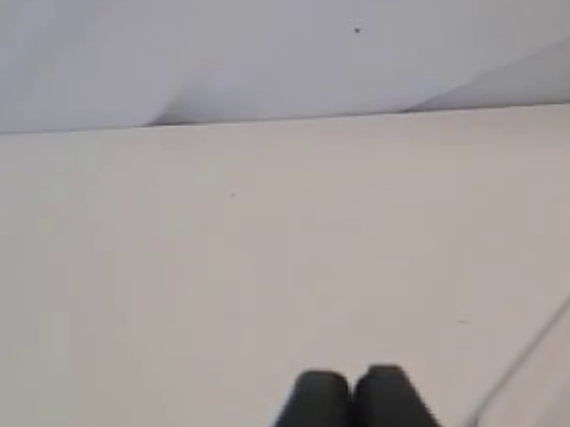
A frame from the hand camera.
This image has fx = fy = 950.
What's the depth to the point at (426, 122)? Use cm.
71.5 centimeters

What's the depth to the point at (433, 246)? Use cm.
54.9 centimeters

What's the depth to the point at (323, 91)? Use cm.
75.1 centimeters

